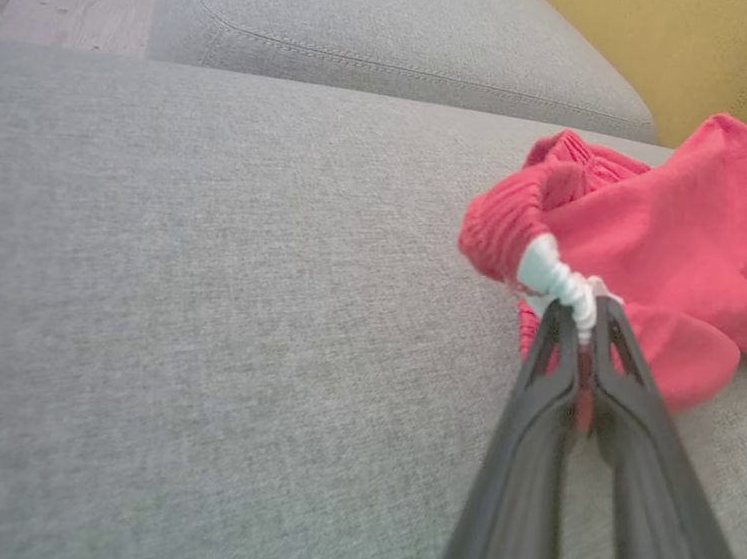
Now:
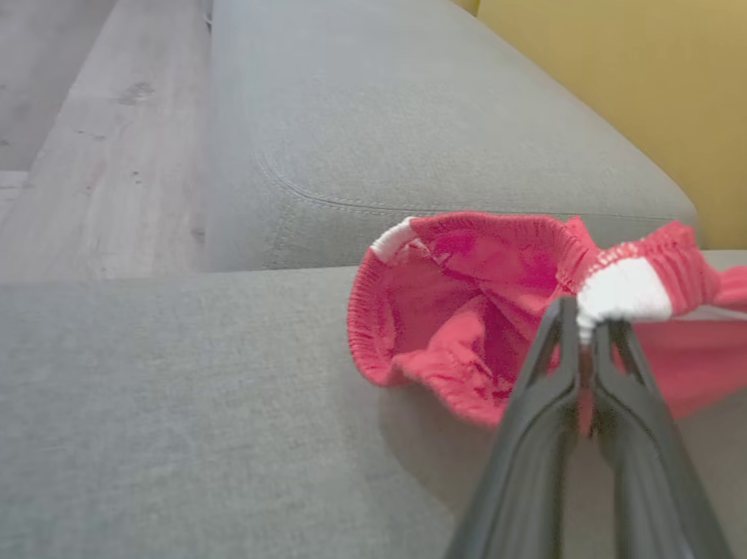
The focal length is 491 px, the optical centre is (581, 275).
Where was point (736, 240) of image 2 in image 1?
hidden
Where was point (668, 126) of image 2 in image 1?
[637, 37]
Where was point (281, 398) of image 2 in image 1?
[134, 116]
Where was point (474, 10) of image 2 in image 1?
out of view
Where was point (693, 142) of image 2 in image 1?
[659, 53]
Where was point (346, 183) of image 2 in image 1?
[276, 20]
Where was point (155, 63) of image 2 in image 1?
out of view
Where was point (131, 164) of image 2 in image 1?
[92, 39]
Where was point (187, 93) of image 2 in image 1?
out of view
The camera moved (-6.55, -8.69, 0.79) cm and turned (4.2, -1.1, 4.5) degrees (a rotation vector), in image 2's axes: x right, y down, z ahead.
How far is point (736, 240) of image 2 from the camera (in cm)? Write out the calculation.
Same point in image 1: hidden, so can't triangulate
Estimated depth ~ 72.4 cm
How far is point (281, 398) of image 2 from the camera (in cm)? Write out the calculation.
Same point in image 1: (134, 116)
Lens distortion: too large to triangulate
Estimated depth ~ 19.5 cm
